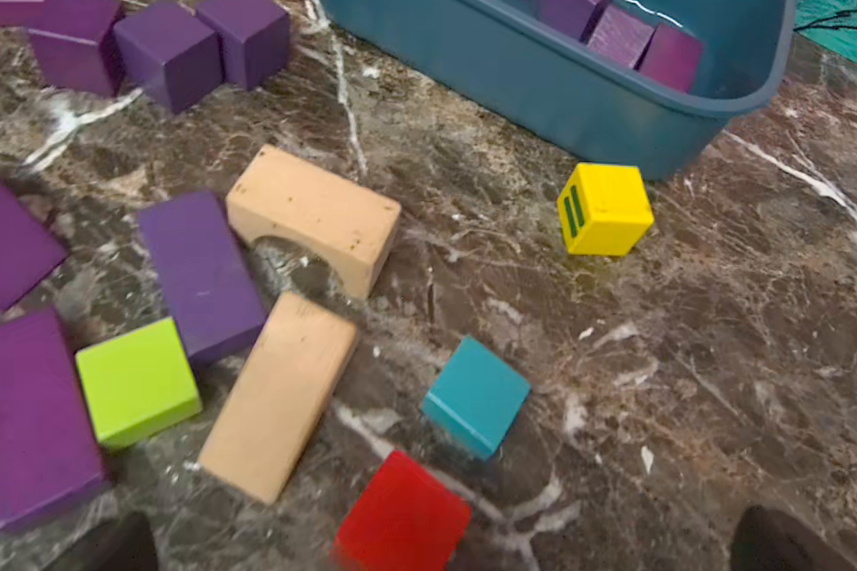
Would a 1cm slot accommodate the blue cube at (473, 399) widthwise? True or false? False
